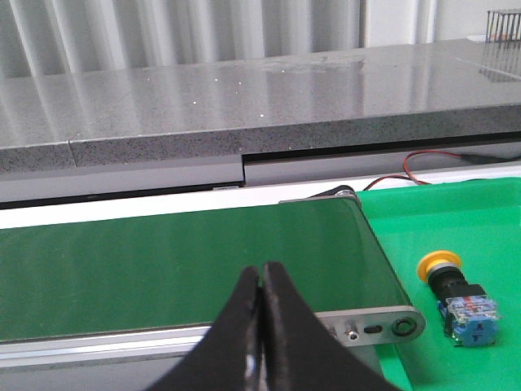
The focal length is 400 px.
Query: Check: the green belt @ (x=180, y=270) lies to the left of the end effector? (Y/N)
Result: Y
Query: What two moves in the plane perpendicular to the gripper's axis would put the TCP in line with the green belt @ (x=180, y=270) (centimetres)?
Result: left: 5.8; down: 8.3
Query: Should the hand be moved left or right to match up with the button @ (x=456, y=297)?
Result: right
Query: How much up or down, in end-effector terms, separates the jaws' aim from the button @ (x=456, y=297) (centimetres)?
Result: down: 9.7
